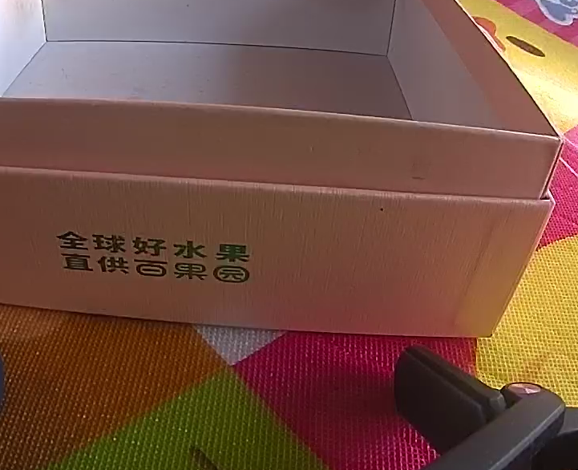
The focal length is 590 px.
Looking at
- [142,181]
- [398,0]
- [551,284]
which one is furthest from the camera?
[398,0]

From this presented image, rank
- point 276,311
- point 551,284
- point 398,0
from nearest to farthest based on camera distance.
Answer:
point 276,311 < point 551,284 < point 398,0

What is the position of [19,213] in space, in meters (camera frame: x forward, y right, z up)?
(0.136, -0.065, 0.005)

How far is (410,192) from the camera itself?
134 millimetres

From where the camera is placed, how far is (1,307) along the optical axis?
161 mm

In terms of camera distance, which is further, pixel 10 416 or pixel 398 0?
pixel 398 0

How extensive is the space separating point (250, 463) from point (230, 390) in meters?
0.022

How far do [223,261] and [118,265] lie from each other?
2.7 cm

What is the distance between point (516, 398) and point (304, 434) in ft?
0.215

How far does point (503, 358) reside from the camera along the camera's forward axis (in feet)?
0.549

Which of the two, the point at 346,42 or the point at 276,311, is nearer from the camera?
the point at 276,311

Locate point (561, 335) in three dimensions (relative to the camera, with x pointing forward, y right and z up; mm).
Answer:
(175, 88, -32)

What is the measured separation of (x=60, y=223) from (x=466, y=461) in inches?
4.24

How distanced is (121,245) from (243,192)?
0.035 m

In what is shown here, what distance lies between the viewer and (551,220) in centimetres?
21.4

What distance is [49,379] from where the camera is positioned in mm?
145

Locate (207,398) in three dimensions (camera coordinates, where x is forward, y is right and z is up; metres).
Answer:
(0.148, -0.020, -0.042)

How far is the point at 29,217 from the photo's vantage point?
13.7 cm

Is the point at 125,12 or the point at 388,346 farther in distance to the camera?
the point at 125,12

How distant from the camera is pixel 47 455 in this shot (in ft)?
0.423

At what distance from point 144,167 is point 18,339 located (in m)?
0.067

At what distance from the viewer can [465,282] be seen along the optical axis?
15.3cm

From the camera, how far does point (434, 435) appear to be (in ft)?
0.367
